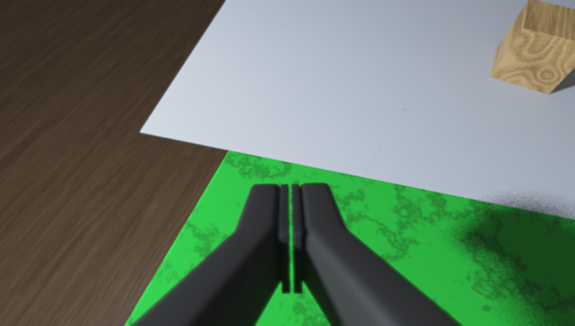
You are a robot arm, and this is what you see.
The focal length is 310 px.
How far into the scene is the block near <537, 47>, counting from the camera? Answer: 20.5 centimetres
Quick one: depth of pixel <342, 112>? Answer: 21.5 centimetres
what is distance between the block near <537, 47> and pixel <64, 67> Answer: 150.9 centimetres
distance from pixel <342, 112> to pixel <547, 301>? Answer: 15.0 centimetres
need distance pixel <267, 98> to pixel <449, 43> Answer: 16.3 centimetres
